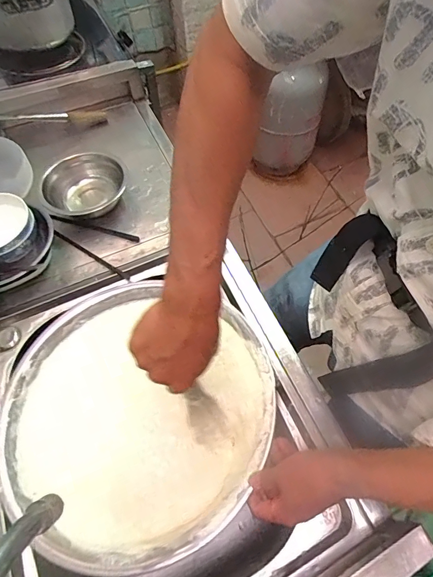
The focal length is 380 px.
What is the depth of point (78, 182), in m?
0.672
